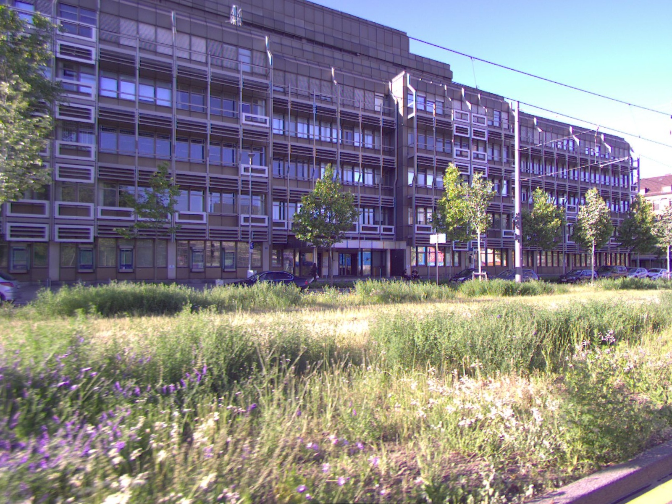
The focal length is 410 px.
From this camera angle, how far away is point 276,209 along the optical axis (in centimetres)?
3987

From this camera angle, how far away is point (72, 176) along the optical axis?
29.6 metres

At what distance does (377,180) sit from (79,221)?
2647 cm

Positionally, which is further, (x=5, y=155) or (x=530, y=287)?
(x=530, y=287)

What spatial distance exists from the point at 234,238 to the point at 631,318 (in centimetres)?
3073

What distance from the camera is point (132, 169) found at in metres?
31.2

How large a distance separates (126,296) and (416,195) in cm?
3519

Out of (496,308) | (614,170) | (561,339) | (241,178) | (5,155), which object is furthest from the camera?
(614,170)

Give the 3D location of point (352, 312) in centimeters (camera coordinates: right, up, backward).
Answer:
(38, -135, -957)

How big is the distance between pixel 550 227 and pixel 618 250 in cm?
3434

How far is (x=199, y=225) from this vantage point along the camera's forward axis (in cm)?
3307

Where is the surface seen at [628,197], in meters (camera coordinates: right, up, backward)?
(45.76, 8.21, -62.54)

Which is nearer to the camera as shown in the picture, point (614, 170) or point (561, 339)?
point (561, 339)

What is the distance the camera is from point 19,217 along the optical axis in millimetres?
28260

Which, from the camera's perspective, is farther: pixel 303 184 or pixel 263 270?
pixel 303 184

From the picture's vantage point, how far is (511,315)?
20.8 feet

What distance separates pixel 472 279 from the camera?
1819 centimetres

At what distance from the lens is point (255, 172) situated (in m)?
35.0

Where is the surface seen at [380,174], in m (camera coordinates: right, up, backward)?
(4.89, 8.09, -44.79)

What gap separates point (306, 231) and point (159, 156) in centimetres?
1329

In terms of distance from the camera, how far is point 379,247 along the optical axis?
44691mm

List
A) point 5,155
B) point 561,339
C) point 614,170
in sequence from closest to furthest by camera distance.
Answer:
point 561,339
point 5,155
point 614,170

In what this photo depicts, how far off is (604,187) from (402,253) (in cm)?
3930
